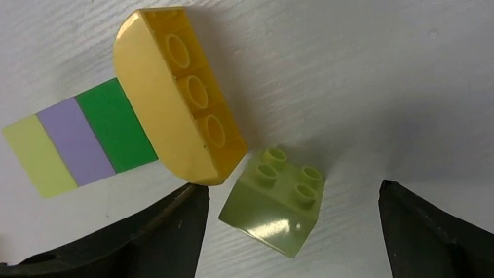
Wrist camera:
How big is the lime-lilac-green strip along its longest side? 3.0cm.
Point to a yellow rounded lego, then give the depth in centimeters. 178,95, 12.5cm
I'm wondering whether the small lime lego is less wide than 5.1cm. True or false? True.
